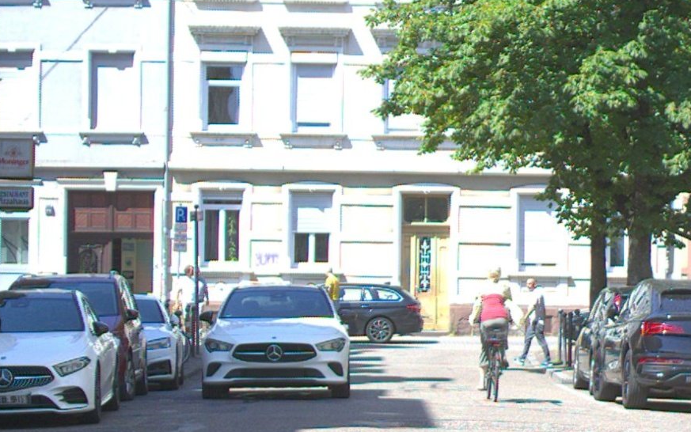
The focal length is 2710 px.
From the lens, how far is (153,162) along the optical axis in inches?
2819

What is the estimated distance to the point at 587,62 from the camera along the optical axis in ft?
140

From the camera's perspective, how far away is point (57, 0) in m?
71.9

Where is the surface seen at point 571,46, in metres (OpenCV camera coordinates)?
(3.55, -2.65, 42.59)

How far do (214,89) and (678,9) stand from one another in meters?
29.7

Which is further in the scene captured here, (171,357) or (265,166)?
(265,166)

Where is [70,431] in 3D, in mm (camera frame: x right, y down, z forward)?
(-2710, 2116, 26854)

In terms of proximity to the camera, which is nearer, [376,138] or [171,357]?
[171,357]

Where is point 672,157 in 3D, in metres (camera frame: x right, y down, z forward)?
(5.22, -0.93, 43.15)

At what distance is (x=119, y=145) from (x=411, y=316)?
1005cm

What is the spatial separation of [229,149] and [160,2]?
166 inches

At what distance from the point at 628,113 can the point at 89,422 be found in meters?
19.6

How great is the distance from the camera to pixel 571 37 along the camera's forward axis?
42260 millimetres

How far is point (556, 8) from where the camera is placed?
4186 cm

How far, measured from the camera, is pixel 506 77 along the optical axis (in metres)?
43.9

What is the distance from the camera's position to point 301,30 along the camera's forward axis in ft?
236

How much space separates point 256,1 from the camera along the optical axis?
7184 cm

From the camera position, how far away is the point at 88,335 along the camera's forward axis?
2874cm

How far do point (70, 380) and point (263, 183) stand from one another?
144 feet

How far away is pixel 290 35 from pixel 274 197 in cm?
427
